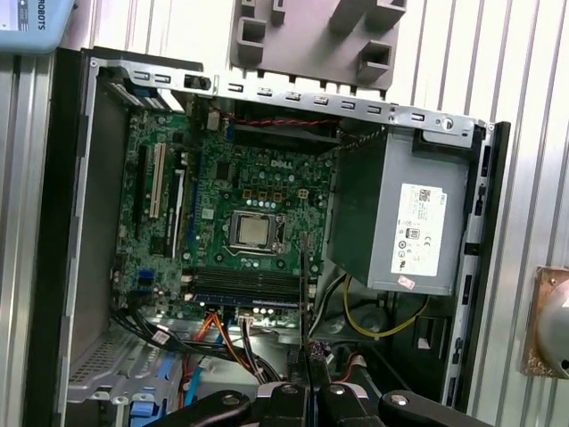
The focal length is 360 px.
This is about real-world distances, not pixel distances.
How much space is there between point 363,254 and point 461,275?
0.085 meters

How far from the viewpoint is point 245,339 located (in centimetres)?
39.2

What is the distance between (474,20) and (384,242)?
0.364 m

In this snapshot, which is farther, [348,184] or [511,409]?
[511,409]

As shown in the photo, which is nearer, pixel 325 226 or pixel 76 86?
pixel 76 86

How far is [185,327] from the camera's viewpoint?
421 mm

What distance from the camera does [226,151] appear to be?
16.61 inches

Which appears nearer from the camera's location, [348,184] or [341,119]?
[341,119]

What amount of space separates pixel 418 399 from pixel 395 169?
0.224 meters

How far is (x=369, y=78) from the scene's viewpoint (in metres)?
0.442

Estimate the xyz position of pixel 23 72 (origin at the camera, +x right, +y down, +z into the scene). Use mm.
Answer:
(-303, -164, 407)

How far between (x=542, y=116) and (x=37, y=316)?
62.3cm

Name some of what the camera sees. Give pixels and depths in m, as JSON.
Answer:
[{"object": "ram", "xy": [267, 302], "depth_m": 0.420}]

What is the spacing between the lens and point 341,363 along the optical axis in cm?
45.1

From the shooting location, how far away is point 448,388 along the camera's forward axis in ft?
1.007

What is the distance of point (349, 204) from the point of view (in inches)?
15.17

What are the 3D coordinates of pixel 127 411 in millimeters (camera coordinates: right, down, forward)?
(-129, 162, 284)

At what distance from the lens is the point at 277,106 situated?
275 millimetres
